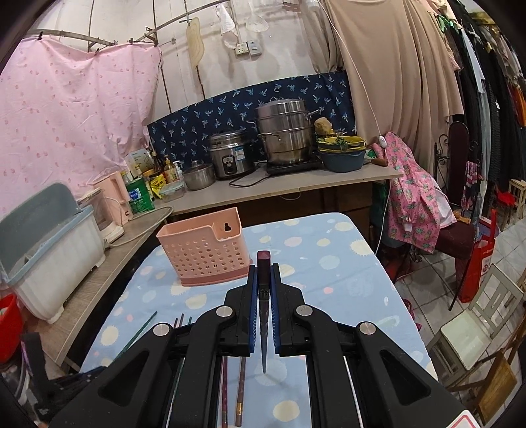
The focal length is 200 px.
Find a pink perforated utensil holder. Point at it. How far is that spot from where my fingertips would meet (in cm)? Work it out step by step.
Where the fingertips would meet: pixel (266, 277), depth: about 12.9 cm
Pink perforated utensil holder: pixel (205, 249), depth: about 41.4 cm
Forward = object depth - fingertip depth = 41.4 - 12.9 = 28.5 cm
Right of the fingertips: about -12.4 cm
Down from the fingertips: about 2.2 cm
Distance = sqrt(forward^2 + right^2 + down^2) = sqrt(28.5^2 + (-12.4)^2 + 2.2^2) = 31.2 cm
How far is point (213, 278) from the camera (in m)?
0.449
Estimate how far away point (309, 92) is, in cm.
110.2
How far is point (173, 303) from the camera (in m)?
0.409
